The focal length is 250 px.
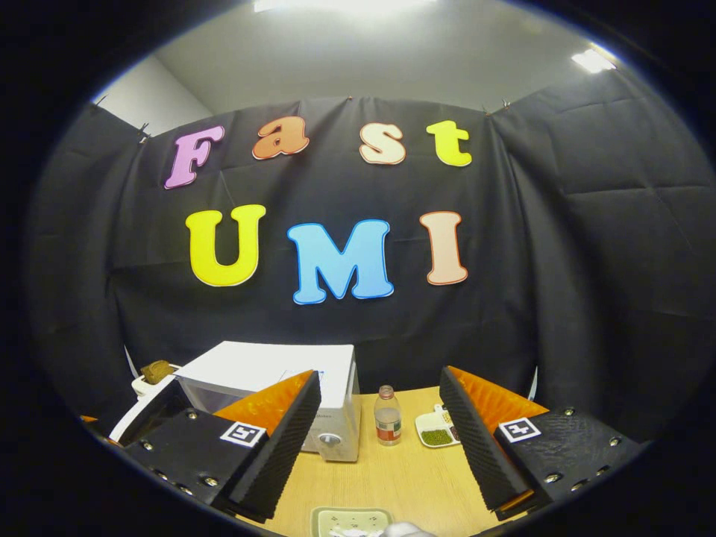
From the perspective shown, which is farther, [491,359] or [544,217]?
[491,359]

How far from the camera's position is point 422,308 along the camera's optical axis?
0.81 meters

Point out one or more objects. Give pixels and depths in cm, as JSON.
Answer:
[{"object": "bottle", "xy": [386, 425], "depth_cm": 40.7}, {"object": "microwave", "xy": [271, 369], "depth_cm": 45.5}]

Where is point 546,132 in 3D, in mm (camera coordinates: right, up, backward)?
(654, 568, -510)

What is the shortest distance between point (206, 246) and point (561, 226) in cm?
123.2

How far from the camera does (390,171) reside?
805 mm

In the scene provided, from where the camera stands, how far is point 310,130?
2.523ft

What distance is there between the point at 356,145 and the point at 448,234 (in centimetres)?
51.2

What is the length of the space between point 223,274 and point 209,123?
0.79 meters

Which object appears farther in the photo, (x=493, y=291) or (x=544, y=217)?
(x=493, y=291)

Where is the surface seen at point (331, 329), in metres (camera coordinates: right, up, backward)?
(-0.094, -0.237, -0.799)

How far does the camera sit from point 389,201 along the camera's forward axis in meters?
0.81

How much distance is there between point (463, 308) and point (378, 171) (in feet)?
2.14

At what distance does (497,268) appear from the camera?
808 mm

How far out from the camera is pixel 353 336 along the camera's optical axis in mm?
802

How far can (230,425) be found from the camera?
0.07 meters

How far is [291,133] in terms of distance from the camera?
0.76 m
